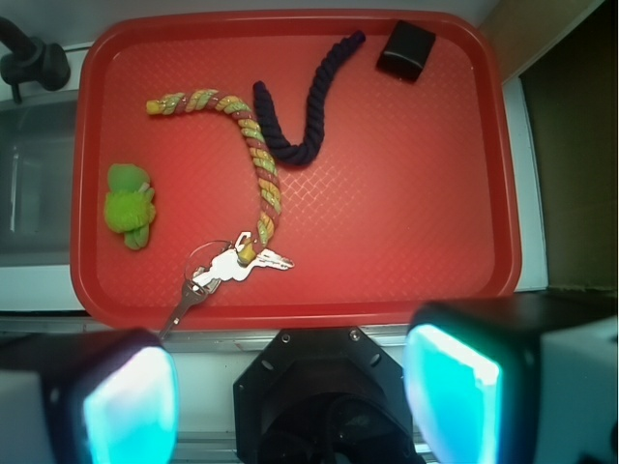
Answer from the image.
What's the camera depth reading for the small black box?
11.9 inches
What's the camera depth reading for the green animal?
11.3 inches
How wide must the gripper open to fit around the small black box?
1.7 inches
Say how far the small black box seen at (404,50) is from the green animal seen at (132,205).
11.8 inches
